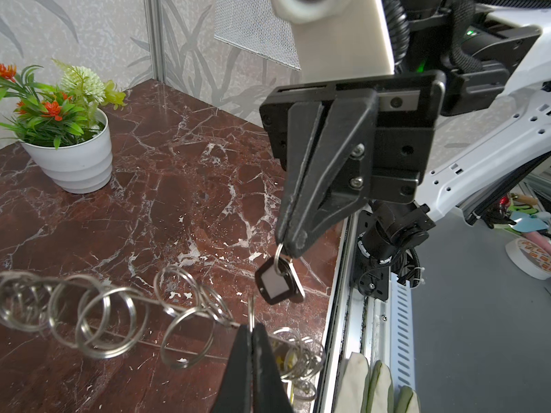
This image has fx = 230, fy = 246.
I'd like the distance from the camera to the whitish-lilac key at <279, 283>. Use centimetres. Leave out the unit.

12.3

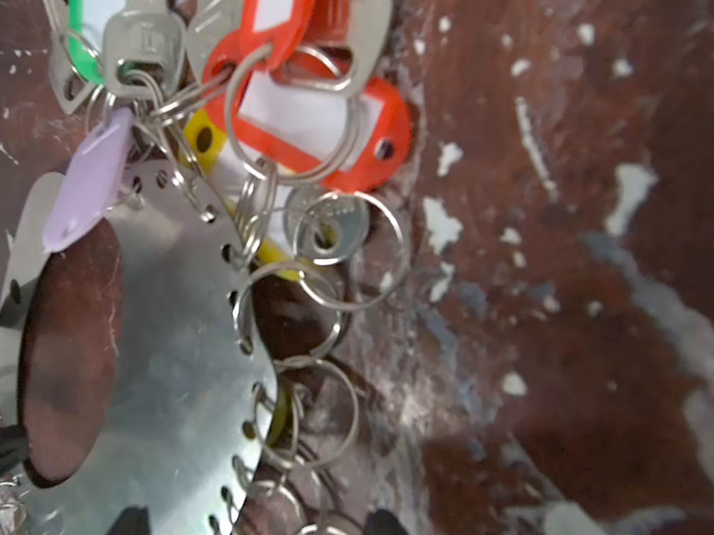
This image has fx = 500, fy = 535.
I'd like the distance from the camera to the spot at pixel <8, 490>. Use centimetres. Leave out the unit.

18.9

